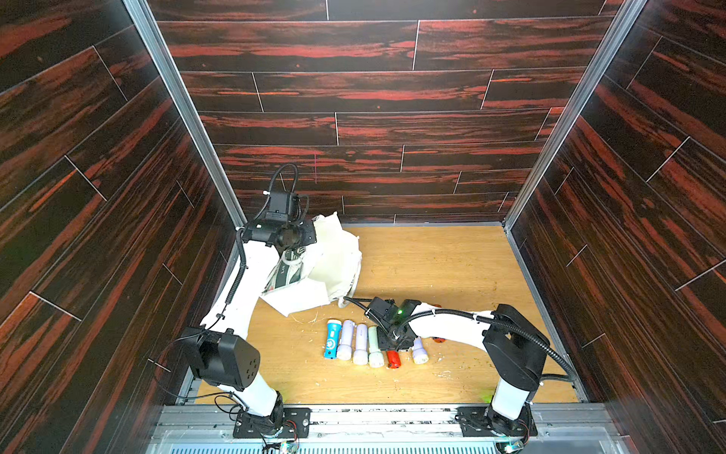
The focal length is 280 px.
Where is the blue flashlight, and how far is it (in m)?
(333, 330), 0.884 m
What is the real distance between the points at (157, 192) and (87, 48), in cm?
31.2
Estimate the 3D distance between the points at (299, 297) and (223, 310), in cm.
32.8
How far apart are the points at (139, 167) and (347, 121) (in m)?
0.58
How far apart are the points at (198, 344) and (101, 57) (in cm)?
64.9
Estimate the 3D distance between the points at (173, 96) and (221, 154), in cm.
21.1
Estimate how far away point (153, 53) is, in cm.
72.8
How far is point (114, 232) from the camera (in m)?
0.62
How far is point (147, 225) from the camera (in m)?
0.71
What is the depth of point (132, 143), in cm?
67.1
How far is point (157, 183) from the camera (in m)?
0.75
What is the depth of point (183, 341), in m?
0.42
